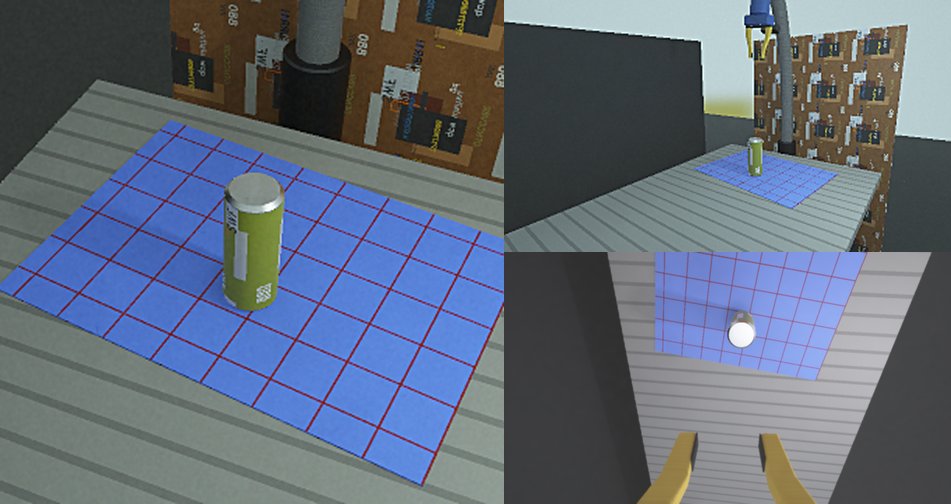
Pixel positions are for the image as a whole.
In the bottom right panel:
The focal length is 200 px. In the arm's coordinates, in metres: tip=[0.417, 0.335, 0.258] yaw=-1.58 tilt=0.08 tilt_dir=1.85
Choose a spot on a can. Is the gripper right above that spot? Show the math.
Can: pixel (741, 329)
Going straight down, the gripper lands at: (741, 330)
Offset right in the image: about 0.001 m
Offset up in the image: about 0.001 m
Image right, in the arm's axes = (cos(yaw), sin(yaw)) = (cos(-1.58), sin(-1.58)) = (-0.009, -1.000)
Image up, in the arm's axes = (-sin(yaw), cos(yaw)) = (1.000, -0.009)
Move = offset right * image right + offset up * image up = 0.001 * (-0.009, -1.000) + 0.001 * (1.000, -0.009) = (0.001, -0.001) m
Target = tip + move = (0.417, 0.335) + (0.001, -0.001) = (0.418, 0.334) m
Distance to move = sqrt(0.001^2 + (-0.001)^2) = 0.001 m
Lined up (within 0.02 m)? 0.001 < 0.02, so yes
